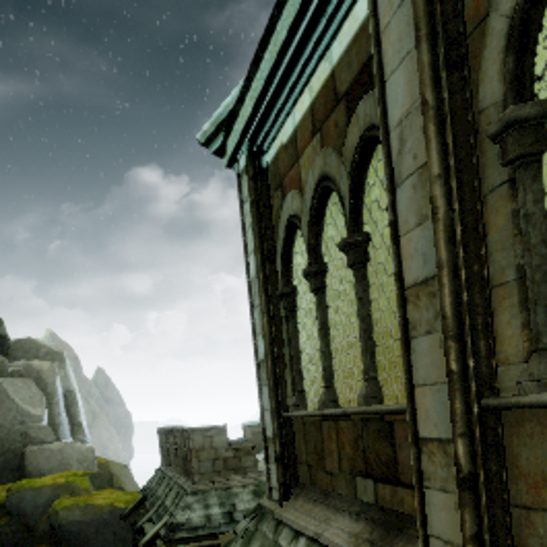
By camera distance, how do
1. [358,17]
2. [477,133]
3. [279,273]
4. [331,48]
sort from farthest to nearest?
[279,273]
[331,48]
[358,17]
[477,133]

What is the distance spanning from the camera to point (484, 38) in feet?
11.0

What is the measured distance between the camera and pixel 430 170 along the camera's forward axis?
3476mm

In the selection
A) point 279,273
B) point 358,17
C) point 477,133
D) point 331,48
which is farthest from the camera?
point 279,273

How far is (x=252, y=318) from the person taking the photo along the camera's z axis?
7.54 meters

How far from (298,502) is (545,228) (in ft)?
14.2

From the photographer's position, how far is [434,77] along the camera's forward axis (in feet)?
11.7

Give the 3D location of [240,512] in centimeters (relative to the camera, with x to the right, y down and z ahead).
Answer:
(-109, 793, 2076)

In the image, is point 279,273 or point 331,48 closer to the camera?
point 331,48

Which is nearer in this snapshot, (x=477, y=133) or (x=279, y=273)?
(x=477, y=133)

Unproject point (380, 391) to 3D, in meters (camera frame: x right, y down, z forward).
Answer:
(0.79, 0.87, 4.73)

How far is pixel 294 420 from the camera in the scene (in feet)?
22.0

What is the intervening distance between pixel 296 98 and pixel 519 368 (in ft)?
12.5

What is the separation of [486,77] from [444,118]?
292 mm

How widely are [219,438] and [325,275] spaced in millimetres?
17396

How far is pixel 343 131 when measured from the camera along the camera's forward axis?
5.16 metres

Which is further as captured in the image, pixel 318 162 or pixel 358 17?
pixel 318 162

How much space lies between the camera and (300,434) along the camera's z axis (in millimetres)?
6510

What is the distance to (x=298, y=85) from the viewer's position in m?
6.04

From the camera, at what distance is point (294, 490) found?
6.61m

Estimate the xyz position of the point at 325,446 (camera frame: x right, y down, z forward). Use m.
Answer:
(0.47, 1.58, 5.77)

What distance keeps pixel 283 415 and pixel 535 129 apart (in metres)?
4.42

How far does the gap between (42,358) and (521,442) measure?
50.4 m
